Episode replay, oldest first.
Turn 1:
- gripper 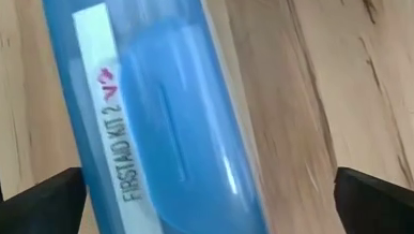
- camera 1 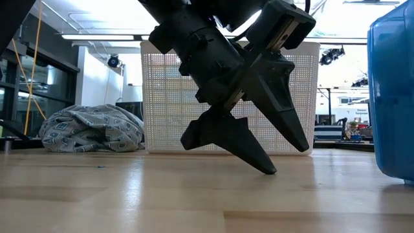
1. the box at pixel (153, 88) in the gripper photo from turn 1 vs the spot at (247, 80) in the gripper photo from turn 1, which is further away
the spot at (247, 80) in the gripper photo from turn 1
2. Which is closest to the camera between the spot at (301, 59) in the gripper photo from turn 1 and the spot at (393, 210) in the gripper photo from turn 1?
the spot at (393, 210) in the gripper photo from turn 1
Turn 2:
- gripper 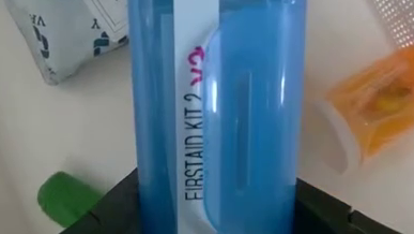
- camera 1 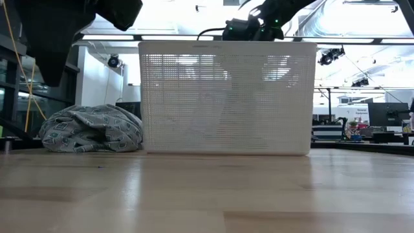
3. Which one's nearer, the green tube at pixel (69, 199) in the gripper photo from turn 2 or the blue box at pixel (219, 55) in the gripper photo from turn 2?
the blue box
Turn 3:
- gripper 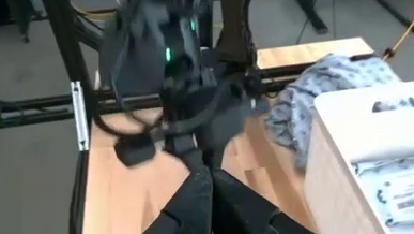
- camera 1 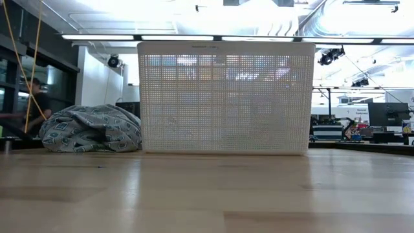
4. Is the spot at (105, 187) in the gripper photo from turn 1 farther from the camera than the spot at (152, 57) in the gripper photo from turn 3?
no
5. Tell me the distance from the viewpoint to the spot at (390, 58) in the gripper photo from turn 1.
roughly 206 mm
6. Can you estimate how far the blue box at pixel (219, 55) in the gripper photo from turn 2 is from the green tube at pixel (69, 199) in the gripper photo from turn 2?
roughly 162 mm
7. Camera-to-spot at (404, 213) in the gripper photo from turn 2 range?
roughly 212 mm
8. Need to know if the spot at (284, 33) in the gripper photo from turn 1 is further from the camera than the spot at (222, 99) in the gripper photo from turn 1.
yes
